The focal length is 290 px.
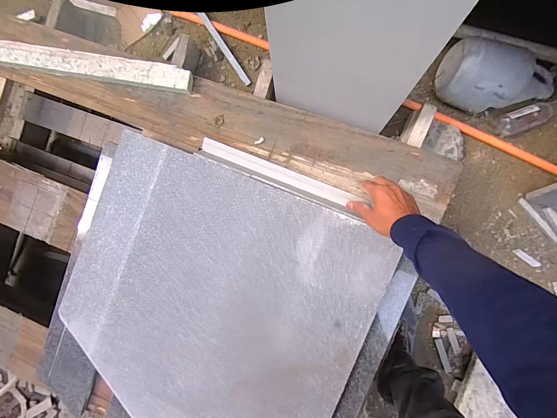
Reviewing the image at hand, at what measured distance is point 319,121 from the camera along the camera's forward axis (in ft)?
1.947

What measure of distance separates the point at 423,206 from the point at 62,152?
104.9 cm

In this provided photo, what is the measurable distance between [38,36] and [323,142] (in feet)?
2.233

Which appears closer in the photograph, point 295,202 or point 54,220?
point 295,202

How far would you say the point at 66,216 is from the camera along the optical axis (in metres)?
0.663

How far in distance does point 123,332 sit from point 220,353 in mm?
221

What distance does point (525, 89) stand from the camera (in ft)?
2.351

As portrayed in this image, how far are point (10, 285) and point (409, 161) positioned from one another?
4.270 feet

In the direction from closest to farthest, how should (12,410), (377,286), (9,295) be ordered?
1. (377,286)
2. (9,295)
3. (12,410)

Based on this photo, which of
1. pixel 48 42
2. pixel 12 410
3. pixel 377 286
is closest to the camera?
pixel 377 286

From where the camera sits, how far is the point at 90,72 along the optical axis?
0.614m

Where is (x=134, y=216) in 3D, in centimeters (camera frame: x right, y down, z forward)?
(-30.4, 1.6, 60.3)

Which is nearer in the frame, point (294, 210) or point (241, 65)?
point (294, 210)

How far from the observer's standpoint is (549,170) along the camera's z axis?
0.778 m

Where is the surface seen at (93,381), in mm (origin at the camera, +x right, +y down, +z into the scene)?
(-435, 405, 659)

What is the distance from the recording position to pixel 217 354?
0.596 meters

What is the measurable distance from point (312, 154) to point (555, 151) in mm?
670

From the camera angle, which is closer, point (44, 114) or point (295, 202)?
point (295, 202)

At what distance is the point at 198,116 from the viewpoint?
62.0 centimetres

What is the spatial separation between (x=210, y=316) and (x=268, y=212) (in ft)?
0.815

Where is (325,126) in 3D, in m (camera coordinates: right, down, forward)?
(0.091, -0.164, 0.593)

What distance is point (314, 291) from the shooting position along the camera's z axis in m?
0.576

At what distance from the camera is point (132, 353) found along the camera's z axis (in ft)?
2.021
